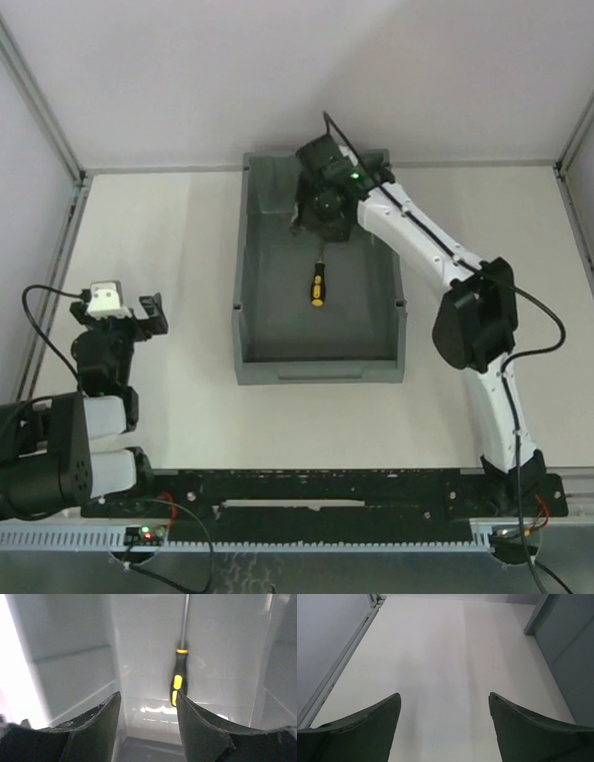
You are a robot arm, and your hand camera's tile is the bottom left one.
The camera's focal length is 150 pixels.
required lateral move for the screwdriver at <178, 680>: right
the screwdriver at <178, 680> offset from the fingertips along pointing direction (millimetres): 74
